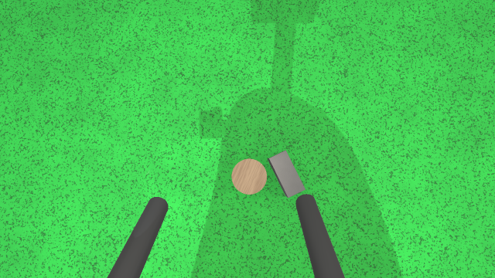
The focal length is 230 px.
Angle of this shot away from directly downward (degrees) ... 7 deg
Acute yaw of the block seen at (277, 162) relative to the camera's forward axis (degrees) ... 24 deg
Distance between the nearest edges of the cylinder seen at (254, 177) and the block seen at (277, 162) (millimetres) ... 13 mm
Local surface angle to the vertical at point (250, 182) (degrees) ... 90 deg
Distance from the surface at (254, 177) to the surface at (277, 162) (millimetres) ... 49 mm
